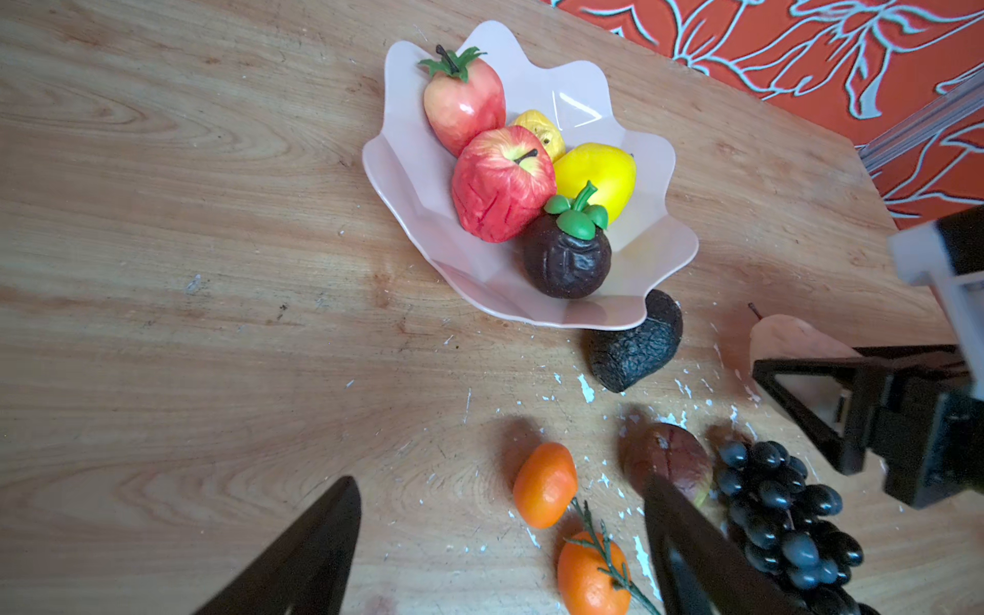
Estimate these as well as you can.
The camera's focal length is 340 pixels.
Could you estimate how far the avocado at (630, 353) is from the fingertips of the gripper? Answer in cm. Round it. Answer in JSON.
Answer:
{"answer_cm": 17}
